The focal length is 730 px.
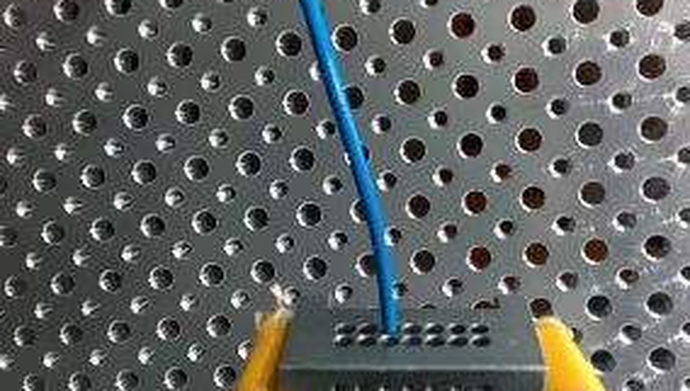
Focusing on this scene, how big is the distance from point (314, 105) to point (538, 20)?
0.08 m

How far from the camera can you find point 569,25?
0.786 feet

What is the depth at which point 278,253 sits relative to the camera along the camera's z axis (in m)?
0.27

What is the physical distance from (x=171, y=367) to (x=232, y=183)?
0.254 ft

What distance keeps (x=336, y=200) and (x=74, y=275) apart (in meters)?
0.11

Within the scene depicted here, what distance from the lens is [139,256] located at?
0.28 m

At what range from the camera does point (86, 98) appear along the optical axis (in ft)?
0.92

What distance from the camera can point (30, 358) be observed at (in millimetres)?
298

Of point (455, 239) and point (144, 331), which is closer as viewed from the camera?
point (455, 239)

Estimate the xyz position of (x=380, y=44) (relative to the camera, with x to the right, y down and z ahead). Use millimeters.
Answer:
(12, -52, 254)

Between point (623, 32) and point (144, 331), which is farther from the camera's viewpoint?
point (144, 331)

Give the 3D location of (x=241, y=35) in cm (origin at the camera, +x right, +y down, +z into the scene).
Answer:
(-3.6, -5.6, 26.3)

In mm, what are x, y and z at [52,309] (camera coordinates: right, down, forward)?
(-114, 45, 294)

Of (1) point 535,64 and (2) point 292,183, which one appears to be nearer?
(1) point 535,64

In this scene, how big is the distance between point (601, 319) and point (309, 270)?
0.11 metres

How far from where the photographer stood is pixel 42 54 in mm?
280

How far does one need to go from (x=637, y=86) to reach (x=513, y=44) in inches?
1.69

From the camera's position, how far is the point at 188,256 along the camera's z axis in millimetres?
279

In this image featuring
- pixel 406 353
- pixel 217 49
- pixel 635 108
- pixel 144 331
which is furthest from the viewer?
pixel 144 331

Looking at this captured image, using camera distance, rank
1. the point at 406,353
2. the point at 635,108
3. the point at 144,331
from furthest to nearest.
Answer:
1. the point at 144,331
2. the point at 635,108
3. the point at 406,353

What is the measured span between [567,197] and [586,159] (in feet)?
0.05

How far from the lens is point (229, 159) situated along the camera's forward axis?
0.887 feet

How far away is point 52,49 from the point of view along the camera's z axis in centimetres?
28.0
